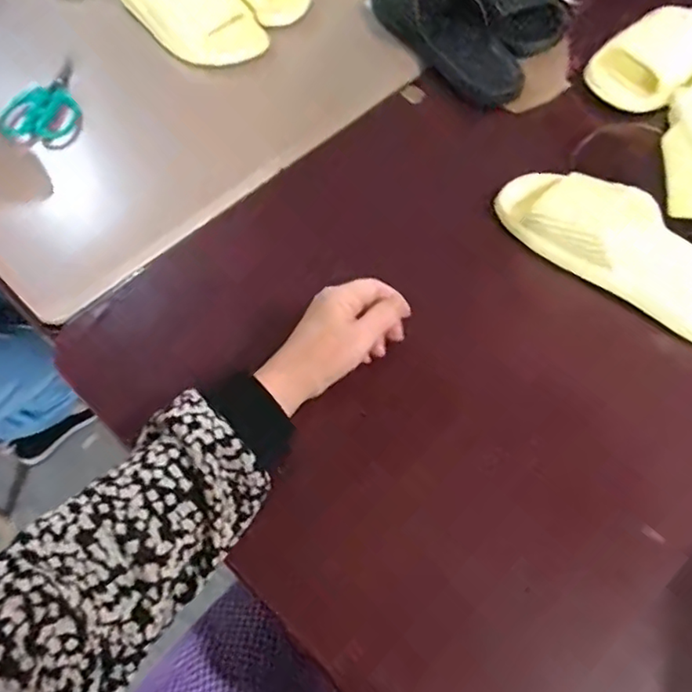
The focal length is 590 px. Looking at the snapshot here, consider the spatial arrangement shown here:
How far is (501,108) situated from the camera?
0.708 m

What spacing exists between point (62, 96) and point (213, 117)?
0.197 m

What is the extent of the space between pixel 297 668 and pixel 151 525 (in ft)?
1.022

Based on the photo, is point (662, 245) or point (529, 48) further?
point (529, 48)

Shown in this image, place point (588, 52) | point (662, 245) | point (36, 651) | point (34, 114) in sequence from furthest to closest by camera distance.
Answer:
point (588, 52) → point (34, 114) → point (662, 245) → point (36, 651)

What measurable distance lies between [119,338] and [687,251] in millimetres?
545

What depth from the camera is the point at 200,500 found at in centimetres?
41.3

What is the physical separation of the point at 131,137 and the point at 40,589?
61.8cm

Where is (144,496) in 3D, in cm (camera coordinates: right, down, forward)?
(-13.3, 9.9, 39.4)

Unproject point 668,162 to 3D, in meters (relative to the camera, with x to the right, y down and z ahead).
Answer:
(0.314, -0.179, 0.575)

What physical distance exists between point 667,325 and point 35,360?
2.748ft

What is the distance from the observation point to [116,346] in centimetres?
57.4

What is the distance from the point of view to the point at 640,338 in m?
0.578

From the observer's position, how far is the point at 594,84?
0.710 metres

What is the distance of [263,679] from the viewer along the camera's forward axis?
595mm

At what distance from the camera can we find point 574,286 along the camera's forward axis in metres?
0.603

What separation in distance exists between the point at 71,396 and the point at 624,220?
0.874 m

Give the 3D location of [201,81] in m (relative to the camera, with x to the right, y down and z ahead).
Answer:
(-0.195, -0.355, 0.772)

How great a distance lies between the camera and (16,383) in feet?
2.827

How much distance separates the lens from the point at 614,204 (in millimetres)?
564

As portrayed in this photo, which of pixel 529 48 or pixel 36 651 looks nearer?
pixel 36 651

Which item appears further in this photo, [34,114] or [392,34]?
[392,34]

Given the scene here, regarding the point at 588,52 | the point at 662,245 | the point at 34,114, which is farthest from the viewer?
the point at 588,52
